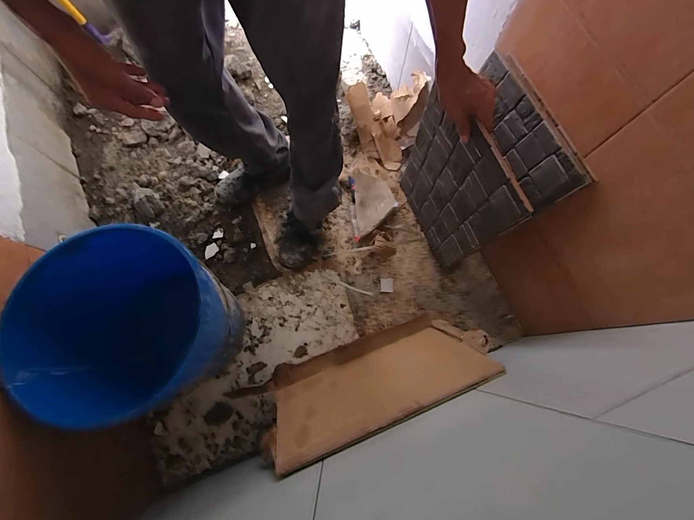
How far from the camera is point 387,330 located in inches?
34.66

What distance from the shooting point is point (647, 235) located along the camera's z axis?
1.623 ft

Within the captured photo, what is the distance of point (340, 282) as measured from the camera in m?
0.889

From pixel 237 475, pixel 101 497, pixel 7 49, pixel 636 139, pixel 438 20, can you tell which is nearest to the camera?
pixel 438 20

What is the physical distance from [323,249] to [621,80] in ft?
2.313

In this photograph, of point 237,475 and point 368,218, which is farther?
point 368,218

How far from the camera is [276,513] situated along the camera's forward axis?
0.675 metres

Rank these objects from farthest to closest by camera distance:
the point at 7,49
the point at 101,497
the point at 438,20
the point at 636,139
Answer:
the point at 7,49 > the point at 101,497 > the point at 636,139 > the point at 438,20

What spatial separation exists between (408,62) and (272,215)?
617mm

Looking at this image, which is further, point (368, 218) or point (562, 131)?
point (368, 218)

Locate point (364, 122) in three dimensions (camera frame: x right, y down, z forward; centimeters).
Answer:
(5.5, -42.0, 95.6)

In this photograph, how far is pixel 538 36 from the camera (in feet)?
1.783

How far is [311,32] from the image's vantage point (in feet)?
1.660

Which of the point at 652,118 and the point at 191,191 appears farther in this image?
the point at 191,191

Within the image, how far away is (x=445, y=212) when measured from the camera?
29.04 inches

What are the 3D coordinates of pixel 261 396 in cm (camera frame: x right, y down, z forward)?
(-22.1, 35.0, 80.6)

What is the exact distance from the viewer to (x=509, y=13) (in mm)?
573

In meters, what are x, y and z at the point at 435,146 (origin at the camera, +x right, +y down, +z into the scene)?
(0.187, -0.239, 0.661)

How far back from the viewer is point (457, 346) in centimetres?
73.7

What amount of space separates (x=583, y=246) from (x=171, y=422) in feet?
3.316

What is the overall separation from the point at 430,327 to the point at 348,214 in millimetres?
408

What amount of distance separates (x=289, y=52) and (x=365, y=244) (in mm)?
523

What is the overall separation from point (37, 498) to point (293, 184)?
72.1cm
